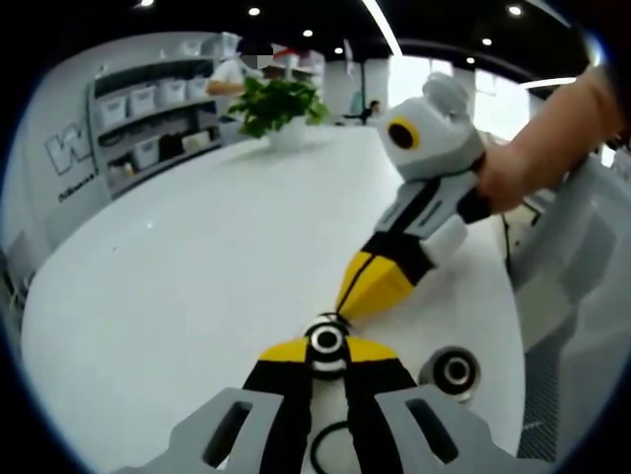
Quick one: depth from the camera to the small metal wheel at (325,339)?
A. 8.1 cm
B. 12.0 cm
B

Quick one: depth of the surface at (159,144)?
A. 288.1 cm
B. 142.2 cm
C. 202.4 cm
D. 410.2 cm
B

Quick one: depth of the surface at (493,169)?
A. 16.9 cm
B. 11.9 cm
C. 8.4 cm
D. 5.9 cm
B

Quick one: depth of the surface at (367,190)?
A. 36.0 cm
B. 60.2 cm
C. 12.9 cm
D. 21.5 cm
A

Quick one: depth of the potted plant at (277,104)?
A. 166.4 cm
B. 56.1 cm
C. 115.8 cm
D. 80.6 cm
B

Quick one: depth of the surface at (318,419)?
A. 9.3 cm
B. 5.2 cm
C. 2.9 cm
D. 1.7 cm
A

